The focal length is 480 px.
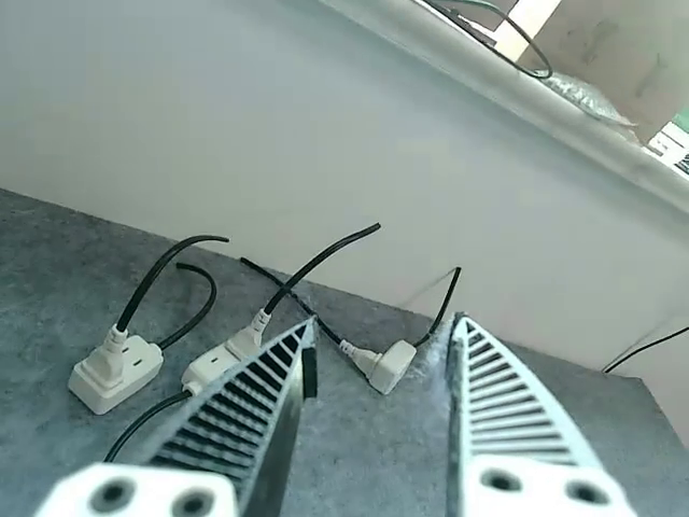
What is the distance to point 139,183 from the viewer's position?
0.41m

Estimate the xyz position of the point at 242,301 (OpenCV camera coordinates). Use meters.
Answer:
(-0.090, 0.037, 0.428)

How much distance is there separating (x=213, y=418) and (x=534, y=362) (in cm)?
57.0

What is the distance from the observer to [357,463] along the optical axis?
1.150ft

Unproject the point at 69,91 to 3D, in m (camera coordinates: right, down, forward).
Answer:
(-0.204, -0.124, 0.362)

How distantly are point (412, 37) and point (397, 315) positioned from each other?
28.3 centimetres

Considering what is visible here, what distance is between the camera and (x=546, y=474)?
7.5 centimetres

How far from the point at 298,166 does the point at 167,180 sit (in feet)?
0.37

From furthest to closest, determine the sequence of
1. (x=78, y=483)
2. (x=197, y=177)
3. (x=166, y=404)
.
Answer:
(x=197, y=177), (x=166, y=404), (x=78, y=483)

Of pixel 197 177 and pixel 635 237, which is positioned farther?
pixel 635 237

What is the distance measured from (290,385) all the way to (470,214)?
1.334 feet

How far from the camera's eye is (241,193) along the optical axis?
0.43m

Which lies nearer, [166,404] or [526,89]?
[166,404]

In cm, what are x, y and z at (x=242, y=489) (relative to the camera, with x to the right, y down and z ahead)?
(-1.7, 3.8, 8.0)

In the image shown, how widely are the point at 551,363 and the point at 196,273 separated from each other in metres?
0.45

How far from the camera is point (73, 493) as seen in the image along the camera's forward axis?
7.1 cm

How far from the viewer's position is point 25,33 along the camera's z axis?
33.5cm

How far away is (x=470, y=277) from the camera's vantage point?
530mm

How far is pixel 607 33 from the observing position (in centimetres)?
41.2

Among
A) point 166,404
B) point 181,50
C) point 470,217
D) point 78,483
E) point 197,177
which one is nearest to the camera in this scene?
point 78,483

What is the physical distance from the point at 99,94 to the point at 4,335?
0.18 metres

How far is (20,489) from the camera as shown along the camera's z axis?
0.784 ft

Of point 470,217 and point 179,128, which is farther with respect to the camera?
point 470,217
